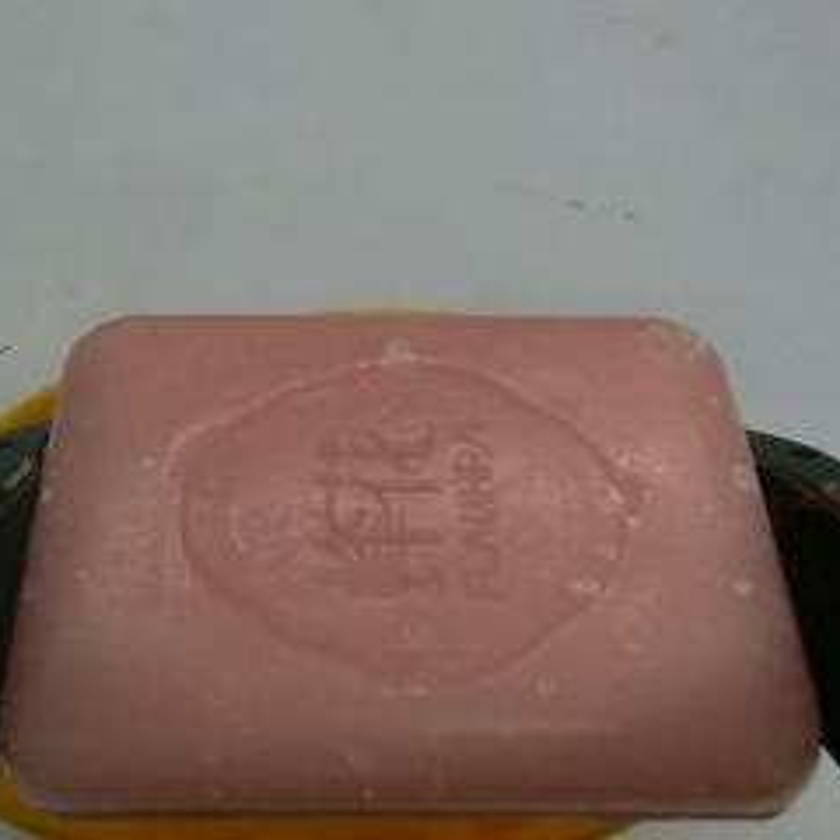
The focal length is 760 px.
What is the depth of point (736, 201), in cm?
19.8
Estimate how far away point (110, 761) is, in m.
0.067
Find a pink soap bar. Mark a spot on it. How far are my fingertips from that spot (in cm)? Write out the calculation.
Where the fingertips would meet: pixel (376, 470), depth ≈ 11.4 cm
Pink soap bar: pixel (407, 596), depth ≈ 7.1 cm
Ahead = object depth − fingertip depth = 7.1 − 11.4 = -4.3 cm
Right of the fingertips ≈ -0.1 cm
Down from the fingertips ≈ 0.9 cm
Total distance = √(ahead² + right² + down²) = √((-4.3)² + (-0.1)² + 0.9²) = 4.4 cm
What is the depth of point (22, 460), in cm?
8.4
